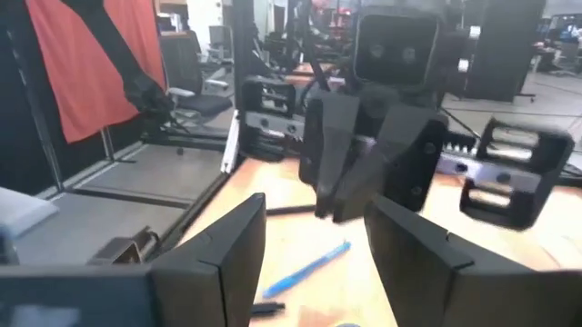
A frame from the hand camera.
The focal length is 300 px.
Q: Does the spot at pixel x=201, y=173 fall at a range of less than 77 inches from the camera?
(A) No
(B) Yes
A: (A) No
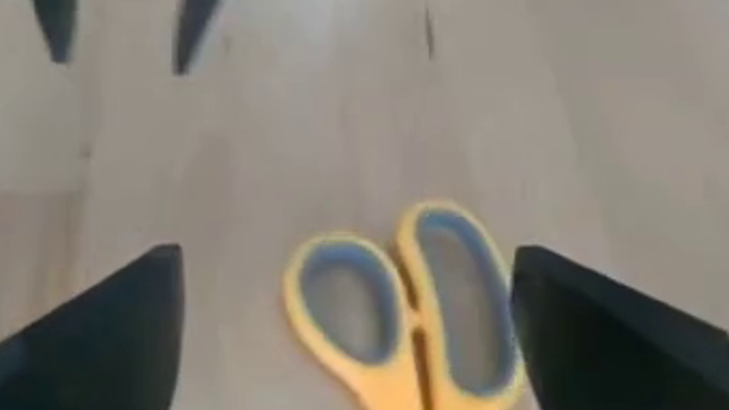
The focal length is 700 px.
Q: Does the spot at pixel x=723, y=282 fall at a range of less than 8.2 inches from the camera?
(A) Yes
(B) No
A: (B) No
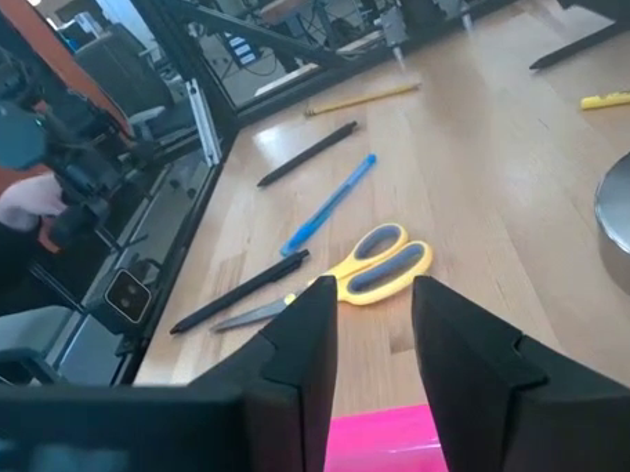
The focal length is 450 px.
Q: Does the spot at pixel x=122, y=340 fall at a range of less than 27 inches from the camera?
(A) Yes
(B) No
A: (A) Yes
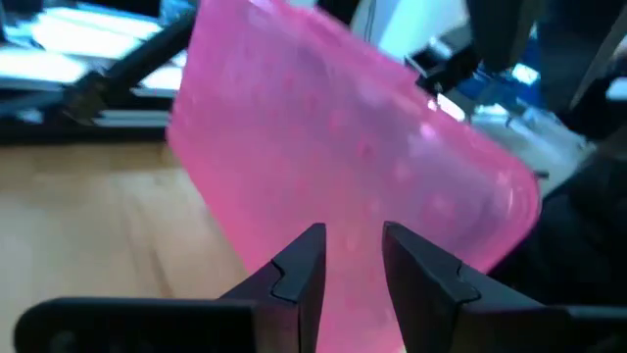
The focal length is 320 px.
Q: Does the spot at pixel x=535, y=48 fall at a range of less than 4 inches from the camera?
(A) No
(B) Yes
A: (A) No
